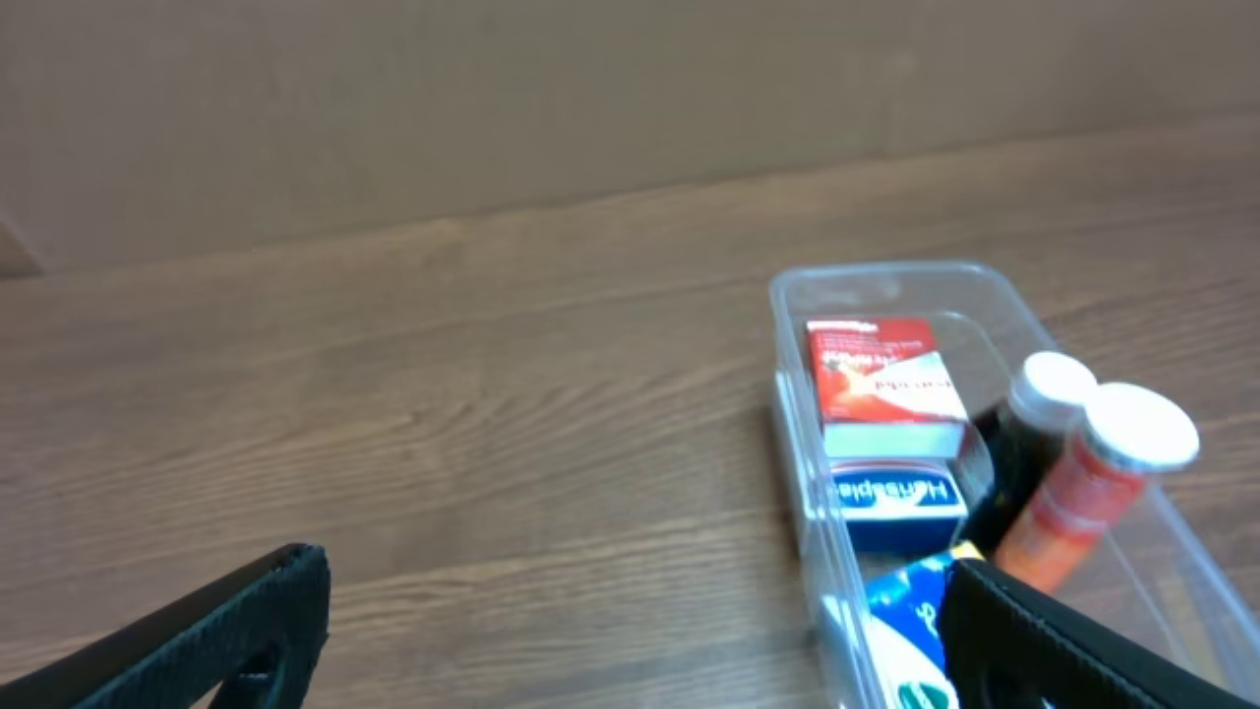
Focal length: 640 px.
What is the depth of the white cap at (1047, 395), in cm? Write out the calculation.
Actual span ~ 3.6 cm
Edge pixels: (1030, 425), (1070, 357)
Apparent span = sqrt((1070 - 1030)**2 + (425 - 357)**2) = 79 px
Depth = focal length * actual span / apparent span = 640 * 3.6 / 79 = 29.2 cm
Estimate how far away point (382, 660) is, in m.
0.317
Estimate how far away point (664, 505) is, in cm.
37.5
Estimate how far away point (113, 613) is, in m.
0.342
